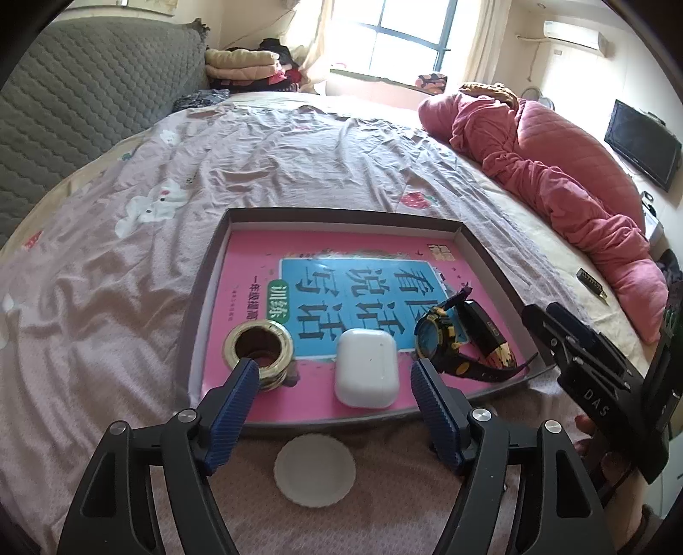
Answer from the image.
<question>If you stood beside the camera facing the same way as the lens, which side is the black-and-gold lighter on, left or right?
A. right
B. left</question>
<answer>A</answer>
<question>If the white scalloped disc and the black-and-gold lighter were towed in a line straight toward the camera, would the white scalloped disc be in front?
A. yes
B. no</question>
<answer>A</answer>
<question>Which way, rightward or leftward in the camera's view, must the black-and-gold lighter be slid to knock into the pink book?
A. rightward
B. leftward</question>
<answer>B</answer>
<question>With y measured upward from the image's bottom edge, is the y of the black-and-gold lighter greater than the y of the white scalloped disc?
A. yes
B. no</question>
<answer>A</answer>
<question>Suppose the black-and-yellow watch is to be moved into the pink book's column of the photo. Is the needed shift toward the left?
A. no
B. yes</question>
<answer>B</answer>
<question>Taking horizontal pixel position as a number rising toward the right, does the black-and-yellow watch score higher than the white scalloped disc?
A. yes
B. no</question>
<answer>A</answer>
